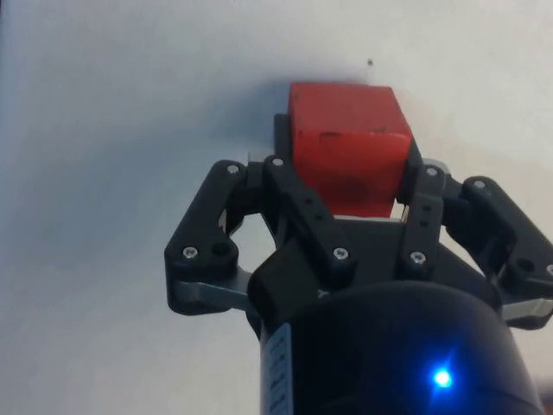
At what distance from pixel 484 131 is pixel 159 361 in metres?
0.284

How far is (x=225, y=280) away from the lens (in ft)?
0.502

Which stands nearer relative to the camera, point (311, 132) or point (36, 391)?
point (311, 132)

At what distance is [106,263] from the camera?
0.343m

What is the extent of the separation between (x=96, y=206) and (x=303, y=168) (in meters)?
0.162

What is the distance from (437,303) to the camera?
4.61 inches

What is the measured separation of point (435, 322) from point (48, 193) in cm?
25.9

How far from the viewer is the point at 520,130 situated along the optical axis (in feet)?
0.959

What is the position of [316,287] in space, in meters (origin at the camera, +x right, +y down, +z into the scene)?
(0.010, 0.019, 0.138)

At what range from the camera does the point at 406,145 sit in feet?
0.650

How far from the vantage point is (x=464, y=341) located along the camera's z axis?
11.0 centimetres

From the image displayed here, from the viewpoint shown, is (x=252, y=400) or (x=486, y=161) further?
(x=252, y=400)

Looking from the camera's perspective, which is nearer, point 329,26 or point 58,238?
point 329,26

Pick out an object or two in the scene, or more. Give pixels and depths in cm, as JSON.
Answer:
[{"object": "cube", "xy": [349, 143], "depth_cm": 19.7}]

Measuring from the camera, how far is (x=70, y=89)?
0.269 m

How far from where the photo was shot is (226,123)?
0.929ft

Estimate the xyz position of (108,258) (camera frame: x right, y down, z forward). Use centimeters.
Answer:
(-11.0, 2.7, 34.0)

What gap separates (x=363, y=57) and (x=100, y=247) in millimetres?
197
